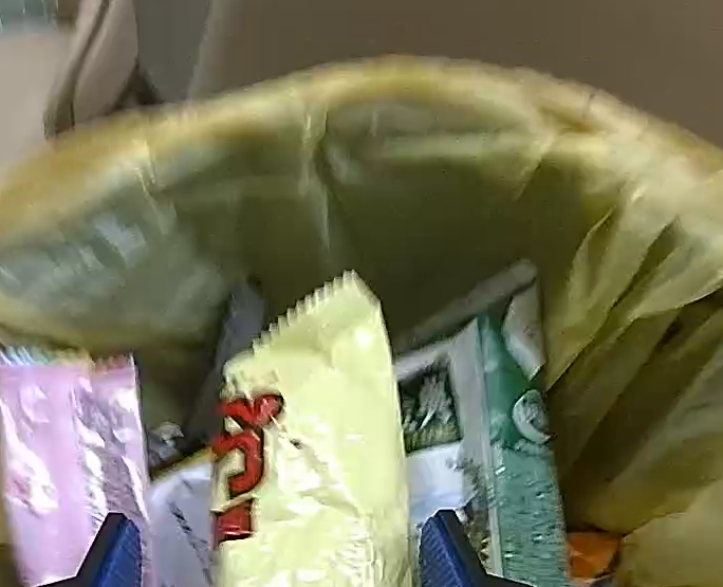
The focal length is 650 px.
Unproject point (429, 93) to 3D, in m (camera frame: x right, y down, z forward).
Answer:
(0.019, -0.054, 0.172)

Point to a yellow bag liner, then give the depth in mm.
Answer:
[681,311], 154 mm

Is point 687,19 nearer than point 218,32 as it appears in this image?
Yes

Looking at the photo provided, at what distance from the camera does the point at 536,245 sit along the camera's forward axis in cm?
17.6

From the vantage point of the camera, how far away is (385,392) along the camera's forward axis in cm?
13.0

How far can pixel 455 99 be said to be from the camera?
17.1cm

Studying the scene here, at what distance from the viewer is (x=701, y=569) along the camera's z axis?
0.135 m

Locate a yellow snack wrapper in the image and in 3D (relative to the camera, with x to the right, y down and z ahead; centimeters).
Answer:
(311, 586), at (-0.8, 5.1, 10.6)

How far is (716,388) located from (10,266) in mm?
173

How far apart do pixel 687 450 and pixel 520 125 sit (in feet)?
0.311

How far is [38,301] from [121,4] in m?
0.761

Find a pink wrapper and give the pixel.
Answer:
(73, 459)

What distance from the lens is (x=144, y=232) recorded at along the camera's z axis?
0.163 metres

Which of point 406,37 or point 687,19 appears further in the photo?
point 406,37

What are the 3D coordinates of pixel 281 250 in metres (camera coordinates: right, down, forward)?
(-0.023, -0.013, 0.188)

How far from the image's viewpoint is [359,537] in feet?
0.368

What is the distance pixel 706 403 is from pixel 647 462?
0.029m

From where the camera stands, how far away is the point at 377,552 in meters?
0.112

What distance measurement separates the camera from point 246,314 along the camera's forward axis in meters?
0.190

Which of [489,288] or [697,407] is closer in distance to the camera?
[697,407]
